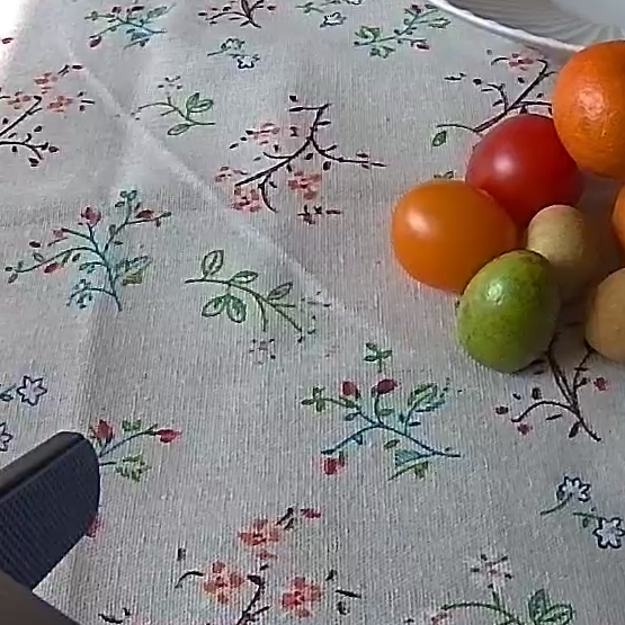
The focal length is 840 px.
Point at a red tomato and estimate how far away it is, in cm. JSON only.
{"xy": [520, 161], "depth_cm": 24.5}
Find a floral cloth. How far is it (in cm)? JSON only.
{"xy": [89, 167], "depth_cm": 28.9}
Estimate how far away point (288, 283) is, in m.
0.252
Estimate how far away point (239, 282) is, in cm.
25.4
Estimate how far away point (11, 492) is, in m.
0.109
